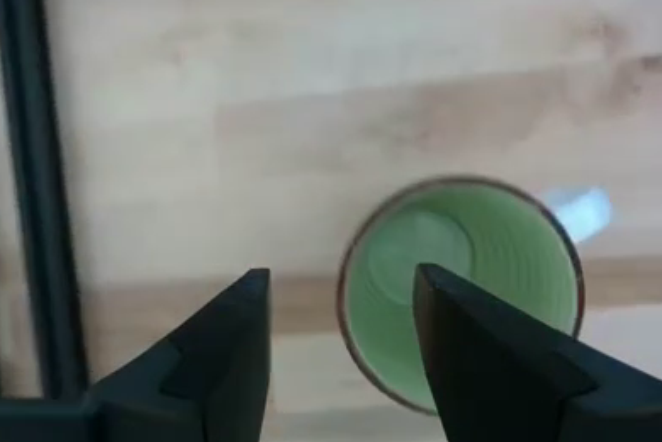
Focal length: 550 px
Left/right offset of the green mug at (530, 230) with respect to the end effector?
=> 8.1 cm to the right.
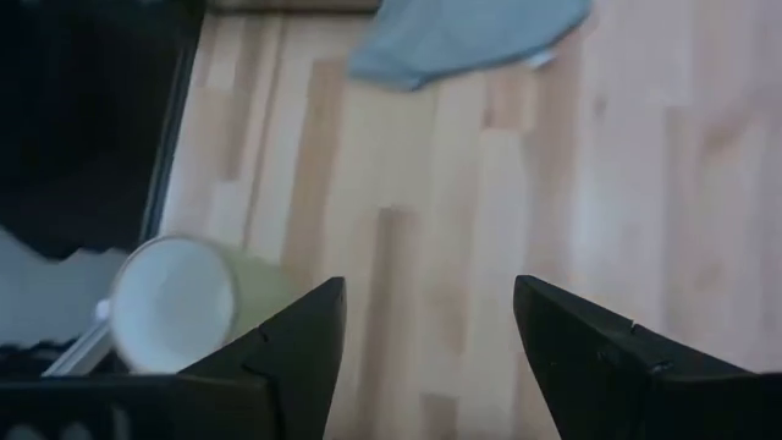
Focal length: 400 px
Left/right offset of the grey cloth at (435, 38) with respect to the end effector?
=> 3.0 cm to the right.
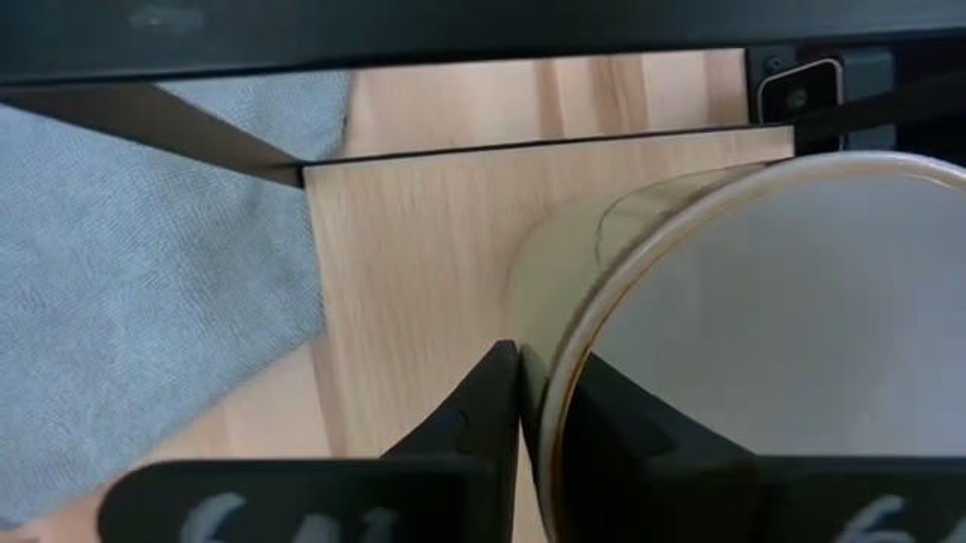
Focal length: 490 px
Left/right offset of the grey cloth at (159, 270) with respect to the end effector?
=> 14.7 cm to the left.
